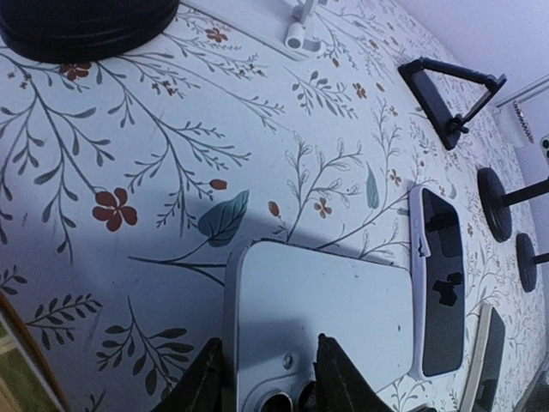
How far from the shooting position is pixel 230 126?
14.9 centimetres

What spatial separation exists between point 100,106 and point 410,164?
234 mm

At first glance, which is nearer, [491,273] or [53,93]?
[53,93]

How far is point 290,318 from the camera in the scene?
9.3 centimetres

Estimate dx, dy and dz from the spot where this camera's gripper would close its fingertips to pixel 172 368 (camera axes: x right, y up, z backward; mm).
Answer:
(-40, -15, -6)

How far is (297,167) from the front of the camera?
0.164 metres

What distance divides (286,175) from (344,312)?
0.255 feet

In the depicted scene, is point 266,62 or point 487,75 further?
point 487,75

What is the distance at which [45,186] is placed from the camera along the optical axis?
0.307 ft

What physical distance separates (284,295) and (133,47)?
138mm

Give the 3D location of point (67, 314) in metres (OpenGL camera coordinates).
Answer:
(-0.076, -0.042, -0.085)

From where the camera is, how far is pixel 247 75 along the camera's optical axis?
16.6cm

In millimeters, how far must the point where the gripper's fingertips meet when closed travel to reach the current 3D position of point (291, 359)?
9

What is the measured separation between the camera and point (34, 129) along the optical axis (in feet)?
0.313

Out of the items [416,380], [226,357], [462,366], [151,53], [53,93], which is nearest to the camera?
[226,357]

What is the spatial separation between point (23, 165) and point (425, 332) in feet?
0.796

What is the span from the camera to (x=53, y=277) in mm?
87

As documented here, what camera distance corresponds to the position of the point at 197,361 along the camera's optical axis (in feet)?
0.244

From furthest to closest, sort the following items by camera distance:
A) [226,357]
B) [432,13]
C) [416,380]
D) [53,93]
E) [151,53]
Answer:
[432,13], [416,380], [151,53], [53,93], [226,357]

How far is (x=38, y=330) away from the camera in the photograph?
7.7 cm

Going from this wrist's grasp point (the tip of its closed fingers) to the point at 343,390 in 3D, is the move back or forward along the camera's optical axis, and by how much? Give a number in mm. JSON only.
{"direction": "back", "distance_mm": 33}

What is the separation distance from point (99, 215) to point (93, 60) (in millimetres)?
78

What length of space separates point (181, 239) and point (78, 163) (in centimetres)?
5.5

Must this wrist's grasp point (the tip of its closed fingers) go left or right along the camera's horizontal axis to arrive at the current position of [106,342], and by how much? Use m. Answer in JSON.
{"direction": "left", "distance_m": 0.063}

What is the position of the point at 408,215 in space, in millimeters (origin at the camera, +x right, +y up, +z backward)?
(106, -11, -210)

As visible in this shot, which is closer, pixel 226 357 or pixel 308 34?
pixel 226 357

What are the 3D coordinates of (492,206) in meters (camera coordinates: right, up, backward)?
(0.291, -0.006, -0.310)
